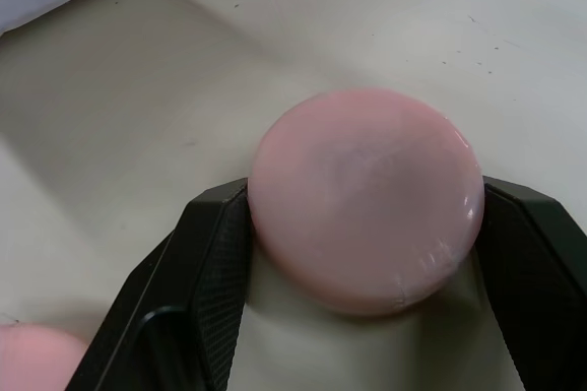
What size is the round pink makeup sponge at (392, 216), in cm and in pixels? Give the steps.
Actual span ≈ 4.9 cm
Endpoints: (274, 125), (457, 266)
Span in the image = √((457 − 274)² + (266 − 125)²) = 231 px
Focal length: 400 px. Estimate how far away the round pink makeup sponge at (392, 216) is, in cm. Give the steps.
Distance from the camera = focal length × actual span / span in the image = 400 × 4.9 / 231 = 8.5 cm
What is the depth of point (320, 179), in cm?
8.4
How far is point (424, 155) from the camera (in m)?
0.086
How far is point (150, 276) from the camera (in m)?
0.064
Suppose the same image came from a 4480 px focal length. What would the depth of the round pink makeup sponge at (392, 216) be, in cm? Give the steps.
Distance from the camera = focal length × actual span / span in the image = 4480 × 4.9 / 231 = 95.0 cm
